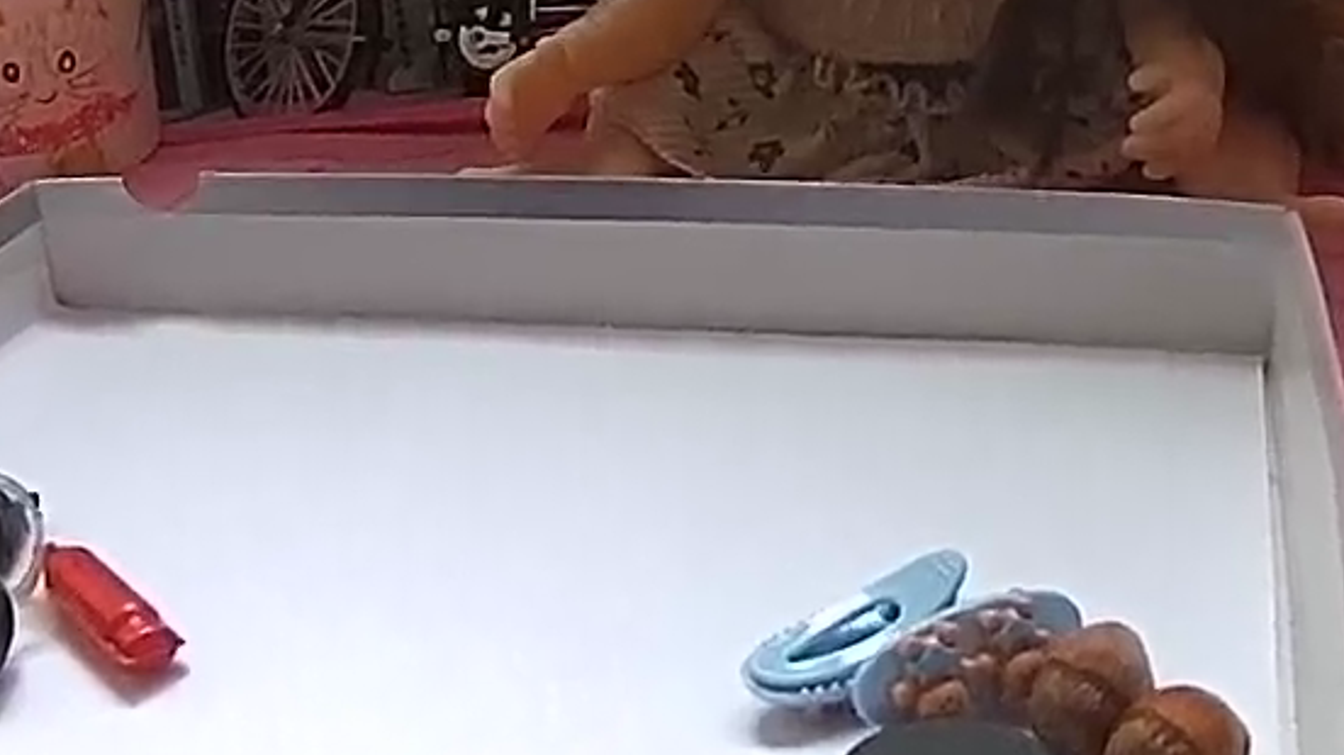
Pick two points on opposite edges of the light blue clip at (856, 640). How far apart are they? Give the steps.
True size ≈ 3.6 cm
Edge pixels: (756, 694), (962, 583)
Size in pixels = √((962 − 756)² + (694 − 583)²) = 234 px
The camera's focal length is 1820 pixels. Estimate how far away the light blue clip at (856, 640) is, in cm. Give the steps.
Depth = focal length × true size ÷ size in pixels = 1820 × 3.6 ÷ 234 = 28.0 cm
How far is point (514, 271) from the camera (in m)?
0.402
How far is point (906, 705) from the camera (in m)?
0.268
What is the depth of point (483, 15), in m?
0.551
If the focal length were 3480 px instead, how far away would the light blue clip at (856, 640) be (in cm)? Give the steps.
Depth = focal length × true size ÷ size in pixels = 3480 × 3.6 ÷ 234 = 53.5 cm
